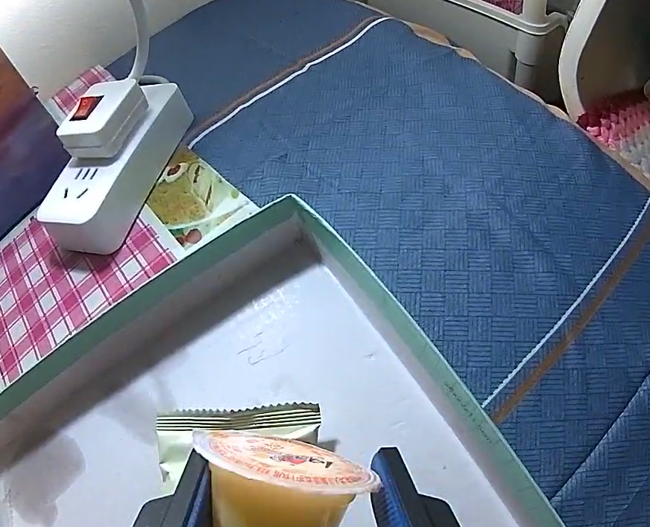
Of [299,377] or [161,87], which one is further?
[161,87]

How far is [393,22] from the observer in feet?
1.008

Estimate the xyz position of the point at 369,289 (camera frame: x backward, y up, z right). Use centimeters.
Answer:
(-17.9, -1.0, 1.7)

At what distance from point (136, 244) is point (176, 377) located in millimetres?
85

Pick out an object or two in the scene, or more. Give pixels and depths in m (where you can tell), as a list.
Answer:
- jelly cup (282, 513): 0.087 m
- pale sachet (241, 420)

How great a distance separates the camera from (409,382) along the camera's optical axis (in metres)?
0.174

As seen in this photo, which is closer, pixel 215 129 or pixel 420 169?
pixel 420 169

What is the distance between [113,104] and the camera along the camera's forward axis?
221mm

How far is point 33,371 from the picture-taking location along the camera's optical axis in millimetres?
170

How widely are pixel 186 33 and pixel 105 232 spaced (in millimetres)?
226

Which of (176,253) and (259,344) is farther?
(176,253)

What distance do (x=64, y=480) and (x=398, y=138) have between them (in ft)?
0.800

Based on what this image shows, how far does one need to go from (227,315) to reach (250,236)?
37 millimetres

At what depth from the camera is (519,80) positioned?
33.5 cm

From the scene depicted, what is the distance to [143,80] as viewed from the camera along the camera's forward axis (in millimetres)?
317

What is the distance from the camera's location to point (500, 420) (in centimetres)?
16.4

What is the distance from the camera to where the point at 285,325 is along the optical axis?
0.194 m

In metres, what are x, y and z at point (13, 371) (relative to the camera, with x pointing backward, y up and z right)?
(-0.206, -0.054, -0.172)
